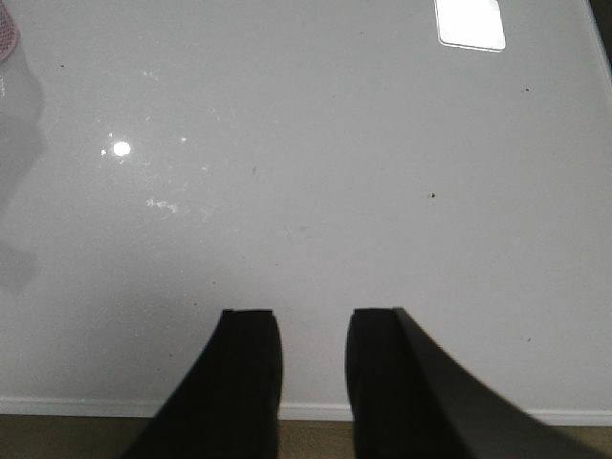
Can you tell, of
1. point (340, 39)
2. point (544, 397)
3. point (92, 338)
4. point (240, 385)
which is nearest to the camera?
point (240, 385)

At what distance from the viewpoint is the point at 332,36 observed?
1.480ft

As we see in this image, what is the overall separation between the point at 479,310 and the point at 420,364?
307 mm

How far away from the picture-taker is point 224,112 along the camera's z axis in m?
0.400

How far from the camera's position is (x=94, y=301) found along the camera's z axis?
0.324 m

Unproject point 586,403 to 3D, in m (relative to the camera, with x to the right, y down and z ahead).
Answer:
(0.205, 0.134, 0.344)

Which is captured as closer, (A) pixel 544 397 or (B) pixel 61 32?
(A) pixel 544 397

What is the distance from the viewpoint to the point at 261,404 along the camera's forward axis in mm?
73

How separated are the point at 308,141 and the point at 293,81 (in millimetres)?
63

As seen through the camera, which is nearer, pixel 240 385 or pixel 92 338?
pixel 240 385

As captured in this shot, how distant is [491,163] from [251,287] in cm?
23.9

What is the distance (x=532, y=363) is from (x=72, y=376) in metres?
0.319

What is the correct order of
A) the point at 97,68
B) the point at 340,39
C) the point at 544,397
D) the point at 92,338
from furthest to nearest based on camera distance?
the point at 340,39 → the point at 97,68 → the point at 544,397 → the point at 92,338

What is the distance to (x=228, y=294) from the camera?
338mm

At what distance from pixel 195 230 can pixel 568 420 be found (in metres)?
0.301

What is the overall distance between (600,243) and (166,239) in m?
0.354

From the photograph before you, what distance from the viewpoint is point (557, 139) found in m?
0.439

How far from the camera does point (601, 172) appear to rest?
0.431 m

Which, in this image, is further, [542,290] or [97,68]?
[97,68]

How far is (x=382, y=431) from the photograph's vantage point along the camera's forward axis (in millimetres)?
72

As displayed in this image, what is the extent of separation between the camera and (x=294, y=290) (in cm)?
34.6

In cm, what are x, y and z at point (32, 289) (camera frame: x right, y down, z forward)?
(-18.3, 4.8, 32.1)

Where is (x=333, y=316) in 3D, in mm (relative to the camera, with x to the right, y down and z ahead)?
(22, 72, 342)
